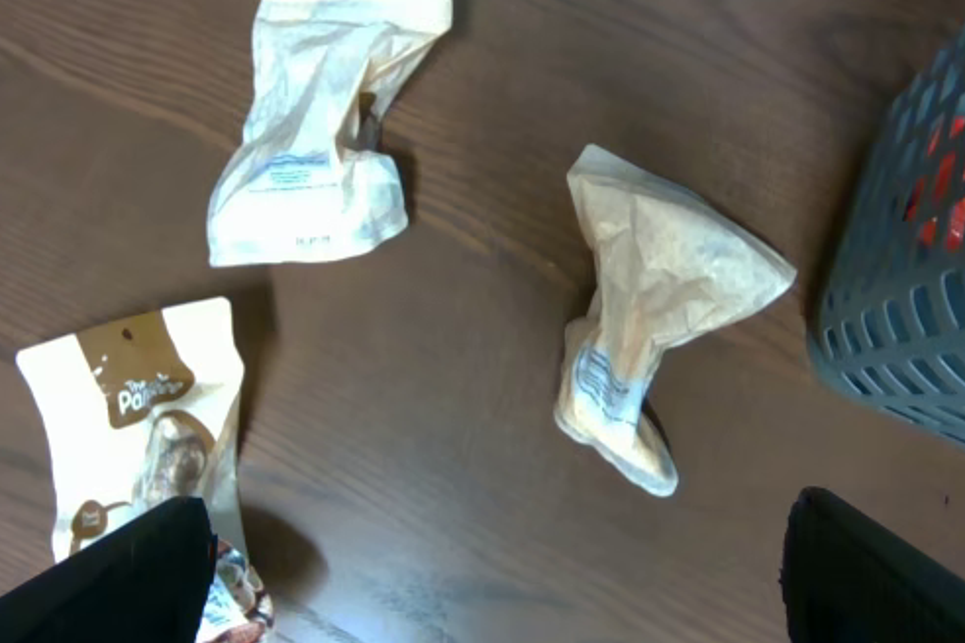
Operator: Suppose the tan packet at pixel (136,379) gets nudged to the right in the picture; would it end up more centred?
Robot: yes
Operator: If a bug swapped left and right in a detector, which object would it wrongly call the right one, the white pouch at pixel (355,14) or the cream packet at pixel (691,275)?
Robot: the white pouch
Operator: Would it be a mistake to describe the cream packet at pixel (691,275) as being to the right of the white pouch in this photo?
Robot: no
Operator: Annotating this image, I draw a line starting at the tan packet at pixel (136,379) and ending at the gripper. Does it head right or left?
Robot: right
